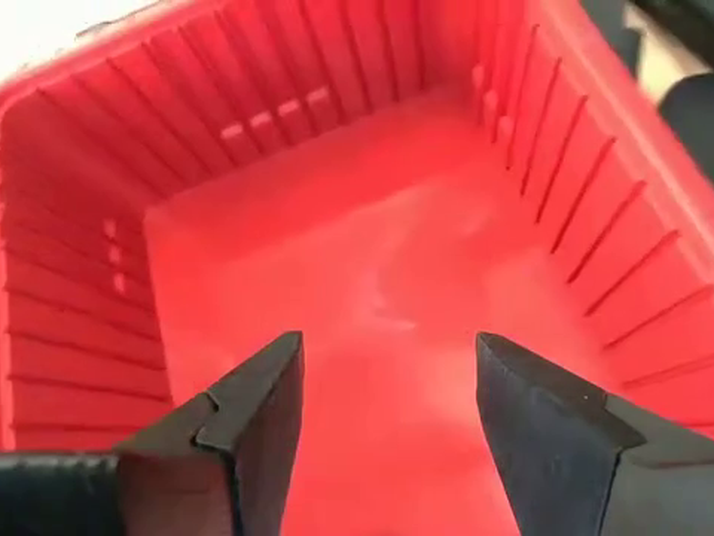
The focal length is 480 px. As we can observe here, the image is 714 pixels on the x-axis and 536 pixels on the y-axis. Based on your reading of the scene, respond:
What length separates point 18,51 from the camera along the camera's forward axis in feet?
2.375

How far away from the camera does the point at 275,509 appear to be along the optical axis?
3.24 inches

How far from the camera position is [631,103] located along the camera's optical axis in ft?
0.893

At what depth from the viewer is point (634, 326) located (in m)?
0.332

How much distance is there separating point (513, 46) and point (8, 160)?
40.6 cm

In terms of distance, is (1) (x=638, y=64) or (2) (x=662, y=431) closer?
(2) (x=662, y=431)

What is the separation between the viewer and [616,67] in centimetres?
28.2

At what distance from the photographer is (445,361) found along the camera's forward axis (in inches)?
17.02

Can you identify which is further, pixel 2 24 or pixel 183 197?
pixel 2 24

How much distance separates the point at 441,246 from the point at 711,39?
1.105 feet

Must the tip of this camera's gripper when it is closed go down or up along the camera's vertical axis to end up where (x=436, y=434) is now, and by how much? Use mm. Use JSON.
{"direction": "down", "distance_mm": 123}

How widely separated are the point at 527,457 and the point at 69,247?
0.432m

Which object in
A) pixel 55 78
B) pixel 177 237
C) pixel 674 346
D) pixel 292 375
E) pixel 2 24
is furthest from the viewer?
pixel 2 24

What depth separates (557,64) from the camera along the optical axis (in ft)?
1.004

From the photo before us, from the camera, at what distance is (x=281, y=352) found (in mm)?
93

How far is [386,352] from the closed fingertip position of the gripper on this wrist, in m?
0.341

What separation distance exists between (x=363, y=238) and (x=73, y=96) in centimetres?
28.3

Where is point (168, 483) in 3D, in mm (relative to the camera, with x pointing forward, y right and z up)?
(42, -17, -19)

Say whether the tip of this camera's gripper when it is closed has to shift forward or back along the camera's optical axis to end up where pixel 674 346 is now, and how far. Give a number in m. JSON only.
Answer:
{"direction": "forward", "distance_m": 0.182}

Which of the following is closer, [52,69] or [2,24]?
[52,69]

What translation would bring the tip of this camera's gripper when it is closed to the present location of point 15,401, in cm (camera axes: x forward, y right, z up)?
(18.7, -22.3, -6.3)

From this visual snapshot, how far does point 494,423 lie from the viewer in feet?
0.307

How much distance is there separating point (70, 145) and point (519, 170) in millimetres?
413

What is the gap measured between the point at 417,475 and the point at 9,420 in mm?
300

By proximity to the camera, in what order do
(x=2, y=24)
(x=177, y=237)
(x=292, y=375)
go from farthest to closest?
(x=2, y=24)
(x=177, y=237)
(x=292, y=375)

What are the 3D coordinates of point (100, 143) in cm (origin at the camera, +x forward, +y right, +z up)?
(45.1, -24.2, 11.7)

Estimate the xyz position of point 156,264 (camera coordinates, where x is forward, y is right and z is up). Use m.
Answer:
(0.522, -0.218, 0.004)
